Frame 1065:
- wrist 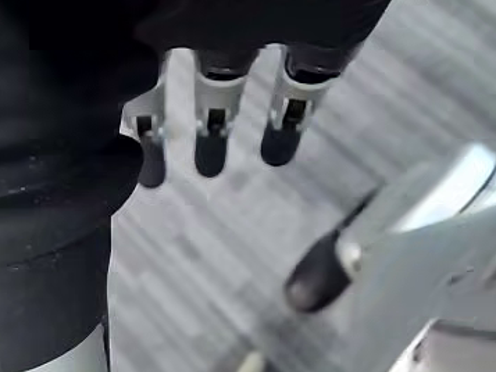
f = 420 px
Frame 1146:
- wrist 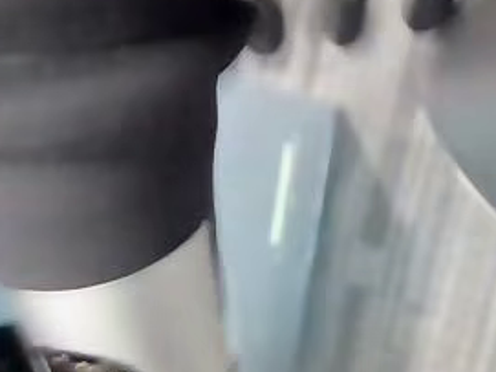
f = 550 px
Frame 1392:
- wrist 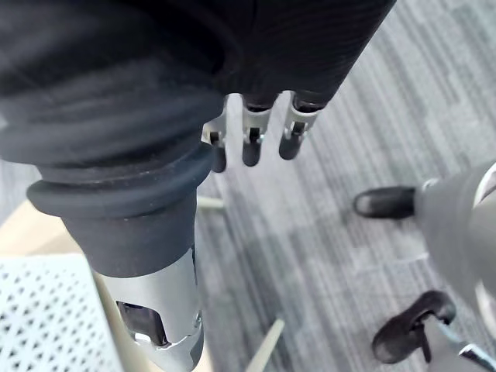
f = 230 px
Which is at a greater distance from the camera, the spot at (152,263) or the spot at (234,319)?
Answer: The spot at (234,319).
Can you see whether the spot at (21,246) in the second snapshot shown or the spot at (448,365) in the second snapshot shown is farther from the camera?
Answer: The spot at (448,365) in the second snapshot shown.
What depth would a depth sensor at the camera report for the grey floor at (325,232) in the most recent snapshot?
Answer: ~0.601m.
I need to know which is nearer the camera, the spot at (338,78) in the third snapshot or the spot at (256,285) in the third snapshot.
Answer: The spot at (338,78) in the third snapshot.
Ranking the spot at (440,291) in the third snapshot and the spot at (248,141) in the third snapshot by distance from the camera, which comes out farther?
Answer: The spot at (440,291) in the third snapshot.
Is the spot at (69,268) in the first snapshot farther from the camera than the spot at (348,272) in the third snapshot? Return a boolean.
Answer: False
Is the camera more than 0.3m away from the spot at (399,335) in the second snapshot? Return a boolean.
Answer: True
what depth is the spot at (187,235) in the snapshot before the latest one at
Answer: ~0.081m.
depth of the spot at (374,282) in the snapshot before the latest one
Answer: ~0.661m.
